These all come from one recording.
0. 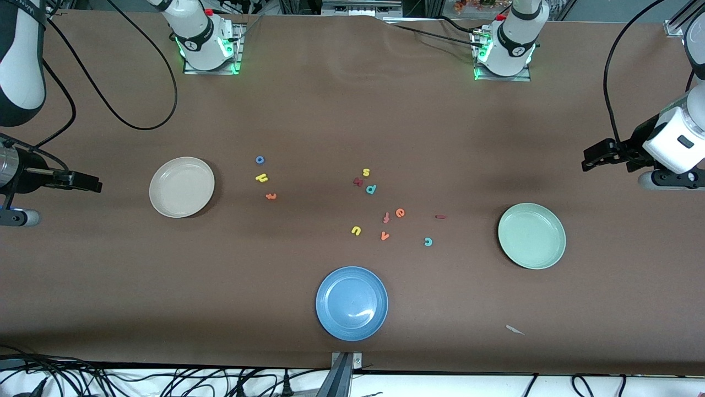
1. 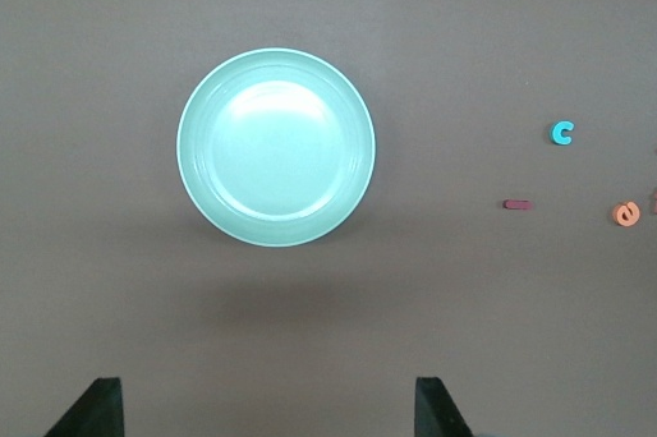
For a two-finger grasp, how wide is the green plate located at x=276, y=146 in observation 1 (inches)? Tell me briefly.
Looks like 7.8 inches.

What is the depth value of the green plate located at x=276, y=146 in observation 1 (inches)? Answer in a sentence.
That's 20.2 inches.

